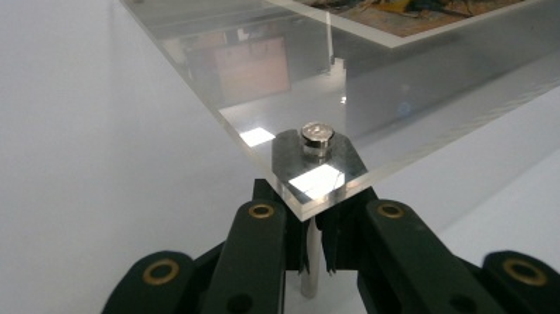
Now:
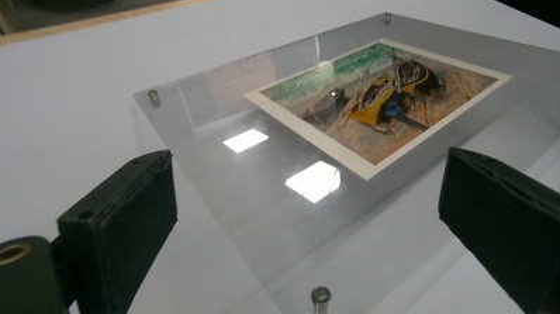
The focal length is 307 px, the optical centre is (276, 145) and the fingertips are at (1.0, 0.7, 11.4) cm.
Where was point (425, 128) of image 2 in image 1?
[468, 16]
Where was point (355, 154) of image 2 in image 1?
[376, 29]
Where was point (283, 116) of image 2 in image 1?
[286, 4]
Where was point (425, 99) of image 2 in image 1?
out of view
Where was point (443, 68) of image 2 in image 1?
out of view
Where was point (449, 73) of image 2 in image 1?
out of view
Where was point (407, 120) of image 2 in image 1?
[444, 11]
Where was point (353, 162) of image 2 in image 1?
[374, 35]
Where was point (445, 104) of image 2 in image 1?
[492, 3]
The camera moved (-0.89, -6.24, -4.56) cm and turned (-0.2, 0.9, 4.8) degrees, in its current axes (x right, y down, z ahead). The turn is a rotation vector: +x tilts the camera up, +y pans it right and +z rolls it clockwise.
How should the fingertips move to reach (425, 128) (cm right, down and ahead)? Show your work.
Same point in image 1: (468, 16)
Lens distortion: small
Corrected for the turn = (468, 16) rotated by (0.2, -0.9, -4.8) degrees = (450, 1)
Disparity in y = 1 - 128 = -127 px
Pixels from centre = 1 - 145 = -144 px
Depth = (focal length · move down - pixels from centre · move ahead) / disparity = (307 · (-6.24) - (-144) · (-4.56)) / (-127) = (-1915.68 - 656.64) / (-127) = -2572.32 / (-127) = 20.3 cm
Right of the camera = (x - centre x) · depth / focal length = (425 - 276) · 20.3 / 307 = 9.9 cm
Down from the camera = (y - centre y) · depth / focal length = (128 - 145) · 20.3 / 307 = -1.1 cm
Offset = (right, down, depth) - fingertips = (9.9, -1.1, 20.3) - (1.0, 0.7, 11.4) = (8.9, -1.8, 8.9) cm
If I closed now, would that point be between the fingertips? no
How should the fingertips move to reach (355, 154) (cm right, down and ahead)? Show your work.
Same point in image 1: (376, 29)
Lens distortion: small
Corrected for the turn = (376, 29) rotated by (0.2, -0.9, -4.8) degrees = (361, 21)
Disparity in y = 21 - 154 = -133 px
Pixels from centre = 21 - 145 = -124 px
Depth = (focal length · move down - pixels from centre · move ahead) / disparity = (307 · (-6.24) - (-124) · (-4.56)) / (-133) = (-1915.68 - 565.44) / (-133) = -2481.12 / (-133) = 18.7 cm
Right of the camera = (x - centre x) · depth / focal length = (355 - 276) · 18.7 / 307 = 4.8 cm
Down from the camera = (y - centre y) · depth / focal length = (154 - 145) · 18.7 / 307 = 0.5 cm
Offset = (right, down, depth) - fingertips = (4.8, 0.5, 18.7) - (1.0, 0.7, 11.4) = (3.8, -0.2, 7.3) cm
If I closed now, would that point be between the fingertips? no
